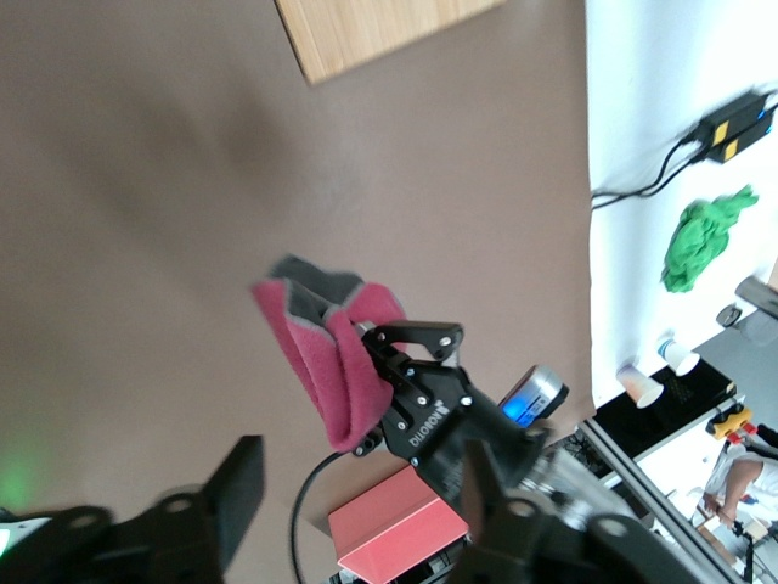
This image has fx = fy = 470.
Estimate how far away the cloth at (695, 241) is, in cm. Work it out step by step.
True span ≈ 20.7 cm
Endpoints: (666, 286), (726, 196)
Apparent span = √((726 − 666)² + (286 − 196)²) = 108 px
Depth = focal length × true span ÷ apparent span = 470 × 20.7 ÷ 108 = 90.1 cm
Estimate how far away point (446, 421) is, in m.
0.301
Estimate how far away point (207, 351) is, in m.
0.629
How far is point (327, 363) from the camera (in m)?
0.289
